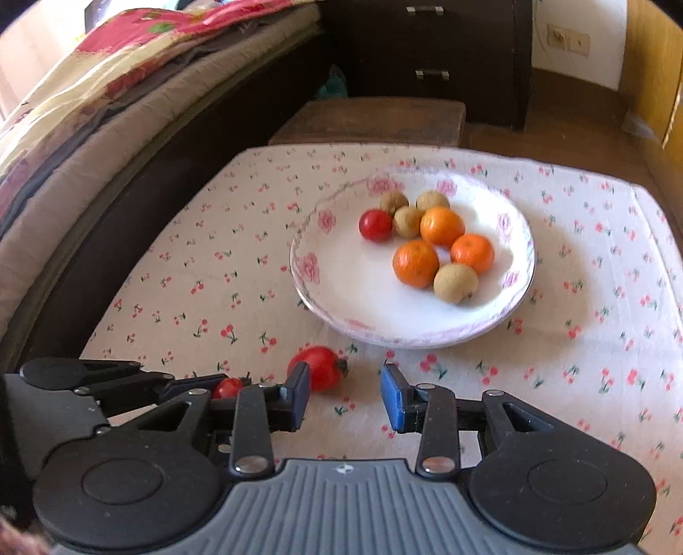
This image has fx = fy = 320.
- How far from the camera would you say the surface at (341,253) is? Round it.
- The depth is 26 cm.
- From where the camera stands, is the surface at (532,270) or the surface at (479,78) closer?
- It looks like the surface at (532,270) is nearer.
- Report the point-to-point distance between the surface at (354,200) and the surface at (341,253). Round it.
- It comes to 6 cm.
- Could you work out the distance between the surface at (398,276) and the surface at (532,270)? Round it.
- I get 10 cm.
- Please compare the surface at (398,276) and the surface at (354,200) and say which is nearer to the camera.
- The surface at (398,276) is in front.
- Estimate how far from the lens the surface at (481,348) is. Round it.
- Around 20 cm.
- Tell me how far into the scene the surface at (173,340) sits, measured from the camera. Round it.
- 25 cm from the camera.
- What's the straight distance from the surface at (173,340) over to the surface at (481,348)? Round it.
- About 25 cm apart.
